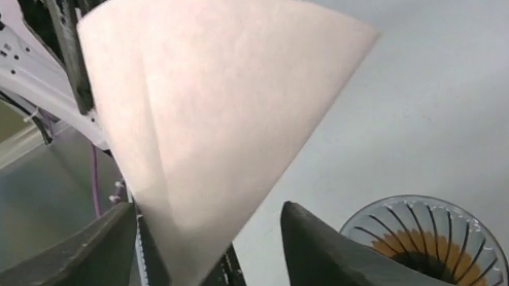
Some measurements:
I want to know the distance between the gripper fingertips and the paper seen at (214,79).

Approx. 5.5 cm.

How far do the arm's fingertips sit from the filter seen at (423,233)?

Approx. 22.8 cm.

